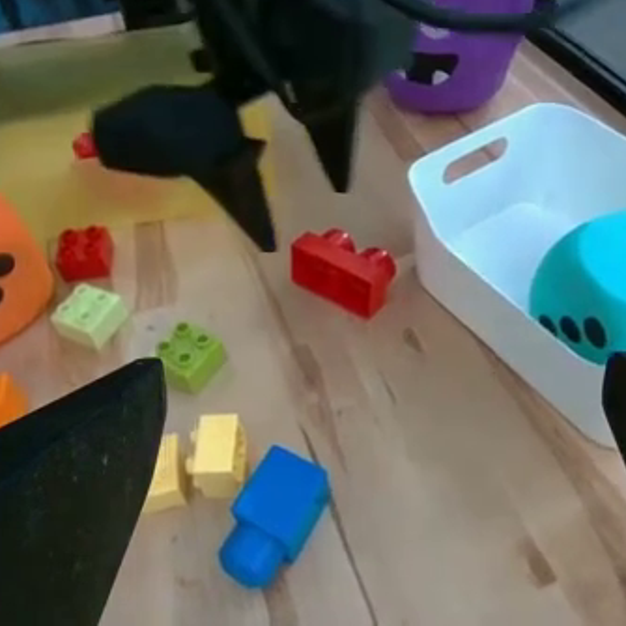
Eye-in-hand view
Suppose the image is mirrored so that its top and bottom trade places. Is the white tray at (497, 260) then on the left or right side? Right.
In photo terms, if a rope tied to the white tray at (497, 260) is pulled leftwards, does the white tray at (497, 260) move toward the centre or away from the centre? Toward the centre.
